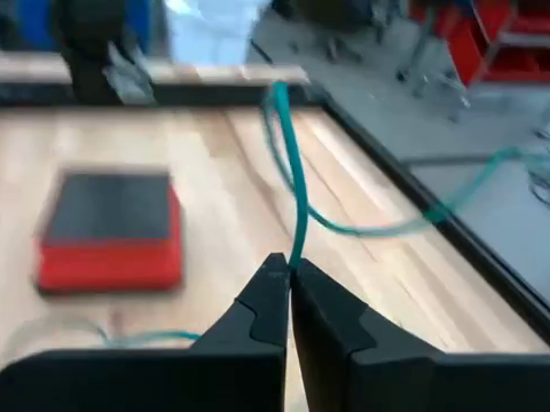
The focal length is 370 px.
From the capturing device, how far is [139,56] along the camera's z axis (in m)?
0.603

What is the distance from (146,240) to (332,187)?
262 mm

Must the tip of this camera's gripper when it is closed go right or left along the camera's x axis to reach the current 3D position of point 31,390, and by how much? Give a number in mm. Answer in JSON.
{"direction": "left", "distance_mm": 28}

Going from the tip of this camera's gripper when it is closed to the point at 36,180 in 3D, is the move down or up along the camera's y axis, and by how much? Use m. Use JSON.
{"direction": "up", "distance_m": 0.046}

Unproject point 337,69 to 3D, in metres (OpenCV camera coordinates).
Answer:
(0.540, -1.195, 3.264)

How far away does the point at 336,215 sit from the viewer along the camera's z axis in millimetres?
425

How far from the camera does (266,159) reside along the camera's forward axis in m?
0.487

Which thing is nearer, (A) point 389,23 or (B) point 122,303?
(B) point 122,303

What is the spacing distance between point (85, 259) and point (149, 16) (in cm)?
182.2

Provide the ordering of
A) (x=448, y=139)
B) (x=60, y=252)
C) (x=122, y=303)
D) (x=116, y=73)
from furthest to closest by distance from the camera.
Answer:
(x=448, y=139), (x=116, y=73), (x=122, y=303), (x=60, y=252)

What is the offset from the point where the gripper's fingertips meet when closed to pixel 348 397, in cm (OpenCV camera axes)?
(0.7, 1.2, -4.9)

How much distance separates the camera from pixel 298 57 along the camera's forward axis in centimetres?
325.1

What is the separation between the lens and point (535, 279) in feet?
5.219

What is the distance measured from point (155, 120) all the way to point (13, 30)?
2.190m

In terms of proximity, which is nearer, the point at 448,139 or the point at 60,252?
the point at 60,252

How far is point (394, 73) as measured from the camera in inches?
135.53

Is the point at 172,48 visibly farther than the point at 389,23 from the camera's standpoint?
No

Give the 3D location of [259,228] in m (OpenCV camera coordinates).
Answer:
(-0.016, 0.023, 0.383)

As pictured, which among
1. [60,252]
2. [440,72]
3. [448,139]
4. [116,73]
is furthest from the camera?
[440,72]

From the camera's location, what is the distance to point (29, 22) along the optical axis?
5.236 feet

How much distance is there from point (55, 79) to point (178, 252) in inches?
15.49

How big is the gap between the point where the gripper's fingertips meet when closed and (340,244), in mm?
287

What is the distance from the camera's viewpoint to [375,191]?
0.478 meters

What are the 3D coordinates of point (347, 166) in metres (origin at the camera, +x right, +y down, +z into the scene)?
(0.099, -0.054, 0.513)

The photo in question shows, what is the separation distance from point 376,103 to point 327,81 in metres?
0.446

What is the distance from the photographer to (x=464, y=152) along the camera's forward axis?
2.434 metres

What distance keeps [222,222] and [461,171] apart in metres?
2.183
